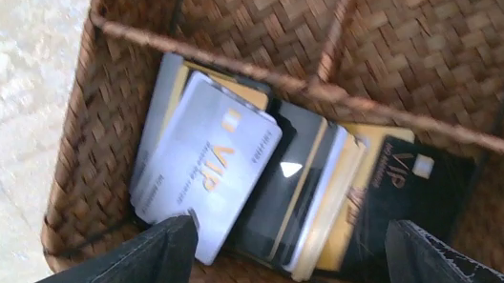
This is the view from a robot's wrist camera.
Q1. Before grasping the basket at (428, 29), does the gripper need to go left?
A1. no

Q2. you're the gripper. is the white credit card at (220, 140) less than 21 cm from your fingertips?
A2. yes

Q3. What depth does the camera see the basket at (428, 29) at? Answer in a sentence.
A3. The basket at (428, 29) sits about 22.2 cm away.

